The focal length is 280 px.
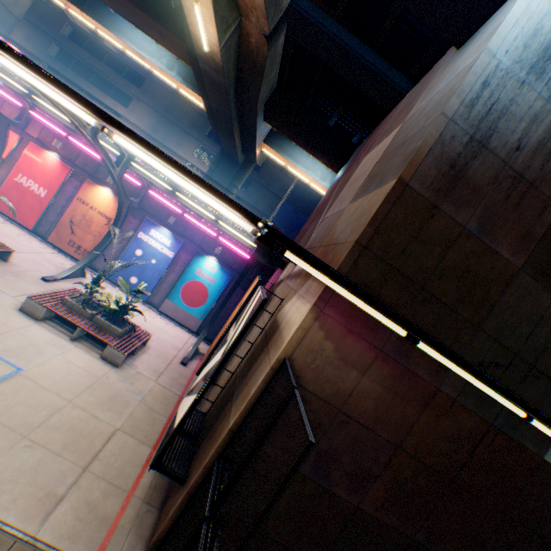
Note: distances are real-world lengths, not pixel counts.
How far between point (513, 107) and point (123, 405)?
12471 millimetres

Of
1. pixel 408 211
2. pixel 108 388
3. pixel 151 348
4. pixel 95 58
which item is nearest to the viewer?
pixel 408 211

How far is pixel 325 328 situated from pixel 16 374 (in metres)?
8.30

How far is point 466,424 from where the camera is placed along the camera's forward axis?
5879mm

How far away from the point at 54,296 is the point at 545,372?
15.1 meters

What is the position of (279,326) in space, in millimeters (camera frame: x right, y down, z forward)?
(97, 1277, 6867)

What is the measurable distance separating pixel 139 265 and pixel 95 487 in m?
12.5

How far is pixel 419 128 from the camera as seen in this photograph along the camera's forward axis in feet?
20.2

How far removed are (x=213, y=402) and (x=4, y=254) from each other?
1141cm

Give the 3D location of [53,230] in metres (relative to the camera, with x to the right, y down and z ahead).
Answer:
(-12.96, -2.64, 16.11)

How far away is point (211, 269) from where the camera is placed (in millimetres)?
16906

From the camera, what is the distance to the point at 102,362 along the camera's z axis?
9.81 meters

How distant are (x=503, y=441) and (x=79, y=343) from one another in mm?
12750

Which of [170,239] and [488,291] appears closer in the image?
[488,291]

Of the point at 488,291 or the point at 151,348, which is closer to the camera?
the point at 488,291

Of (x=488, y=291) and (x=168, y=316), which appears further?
(x=168, y=316)

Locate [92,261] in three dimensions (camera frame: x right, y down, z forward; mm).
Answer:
(-9940, -772, 14969)

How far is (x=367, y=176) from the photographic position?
838cm

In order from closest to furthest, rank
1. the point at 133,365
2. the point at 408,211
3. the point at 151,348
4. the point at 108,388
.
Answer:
the point at 408,211
the point at 108,388
the point at 133,365
the point at 151,348

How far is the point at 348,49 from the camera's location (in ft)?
41.7

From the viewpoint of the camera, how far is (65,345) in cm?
946

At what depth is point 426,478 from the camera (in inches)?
232

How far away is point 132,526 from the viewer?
19.0 ft
